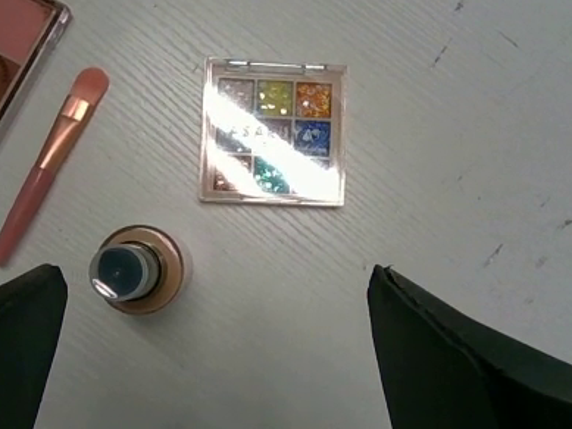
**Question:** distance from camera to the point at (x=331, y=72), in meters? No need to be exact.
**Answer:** Somewhere near 0.29 meters.

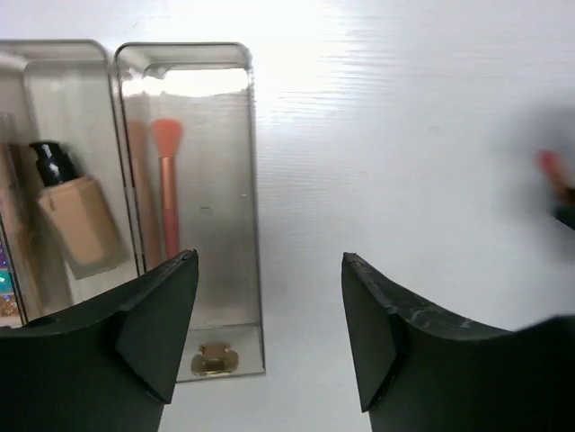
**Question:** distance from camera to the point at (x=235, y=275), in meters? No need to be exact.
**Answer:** Somewhere near 0.31 meters.

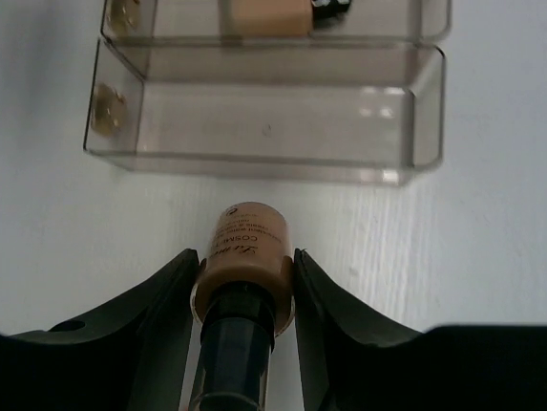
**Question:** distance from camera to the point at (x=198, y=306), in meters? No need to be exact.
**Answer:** Somewhere near 0.12 meters.

